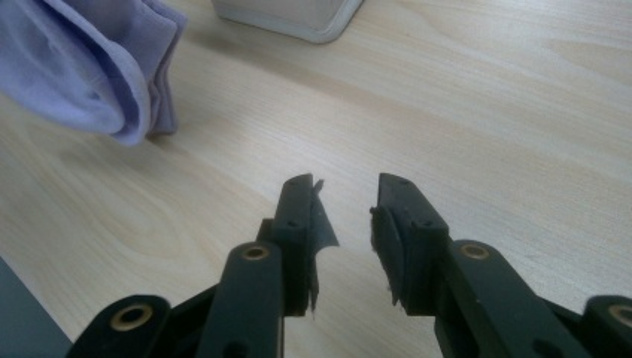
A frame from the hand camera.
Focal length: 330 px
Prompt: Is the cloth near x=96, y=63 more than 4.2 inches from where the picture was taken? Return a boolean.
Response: true

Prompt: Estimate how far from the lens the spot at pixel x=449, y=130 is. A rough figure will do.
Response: about 6 inches

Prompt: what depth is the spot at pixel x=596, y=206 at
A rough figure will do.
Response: about 5 inches

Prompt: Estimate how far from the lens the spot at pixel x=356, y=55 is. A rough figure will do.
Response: about 8 inches

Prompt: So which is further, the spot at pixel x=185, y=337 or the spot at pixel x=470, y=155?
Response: the spot at pixel x=470, y=155

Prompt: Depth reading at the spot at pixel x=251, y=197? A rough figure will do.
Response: about 7 inches

